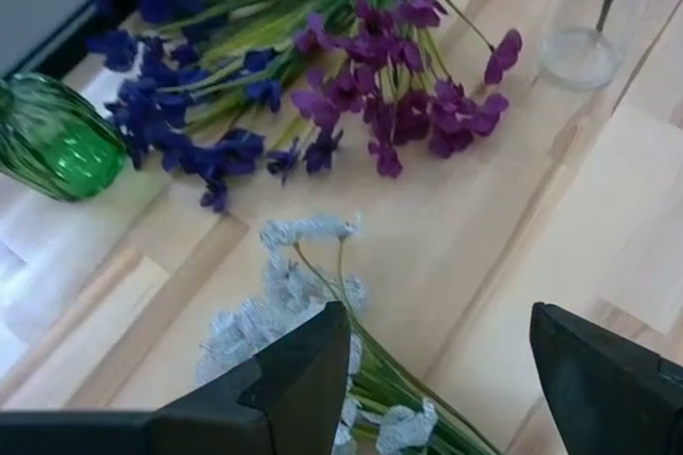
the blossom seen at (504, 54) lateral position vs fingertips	5.6 cm to the right.
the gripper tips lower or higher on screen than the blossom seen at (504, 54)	Lower.
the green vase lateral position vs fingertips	22.4 cm to the left.
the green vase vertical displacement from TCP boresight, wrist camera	2.8 cm up.
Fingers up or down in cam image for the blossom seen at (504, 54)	Up.
